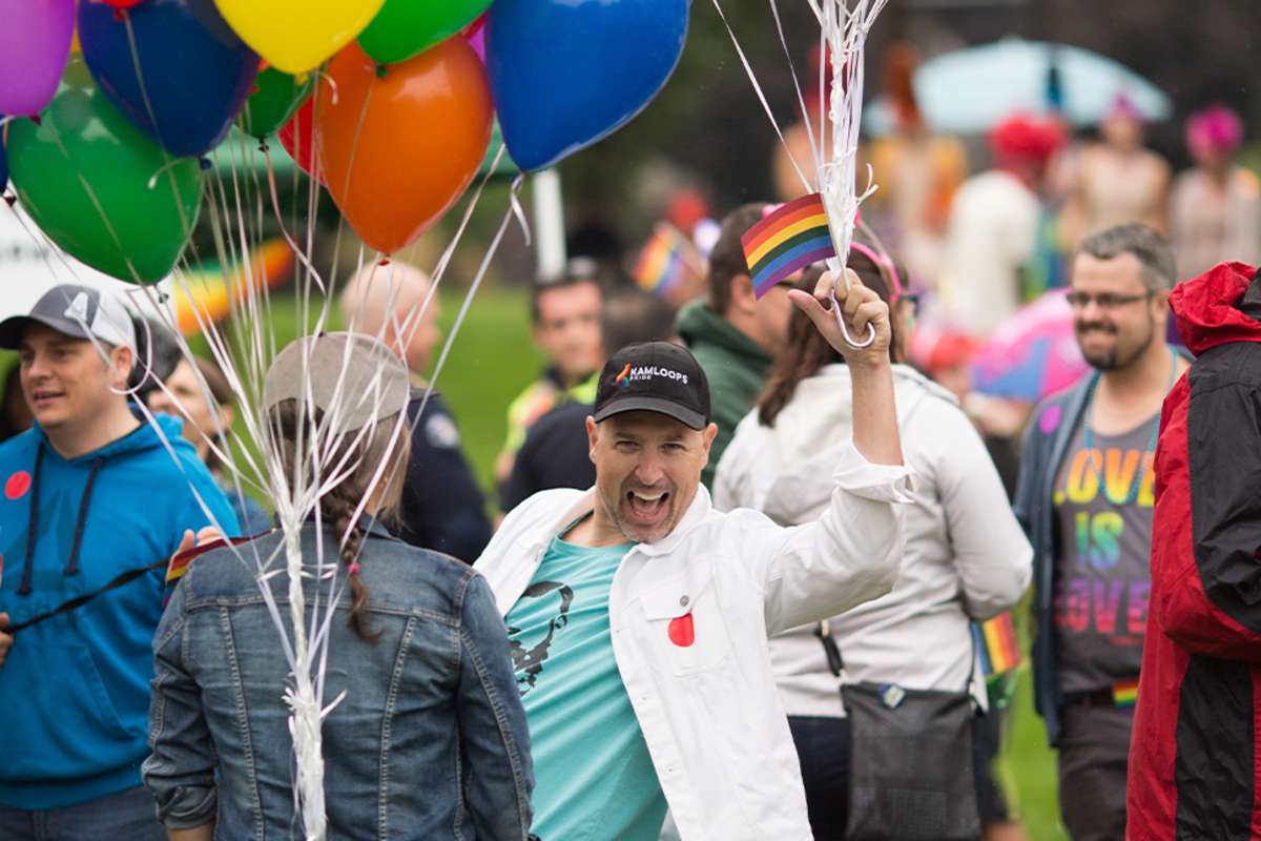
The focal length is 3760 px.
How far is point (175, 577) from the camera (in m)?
7.865
